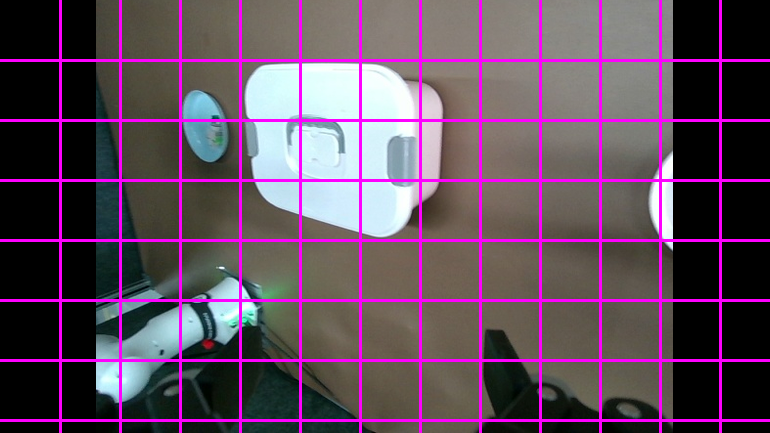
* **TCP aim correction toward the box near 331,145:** left: 9 cm and up: 9 cm
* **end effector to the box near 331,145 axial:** 41 cm
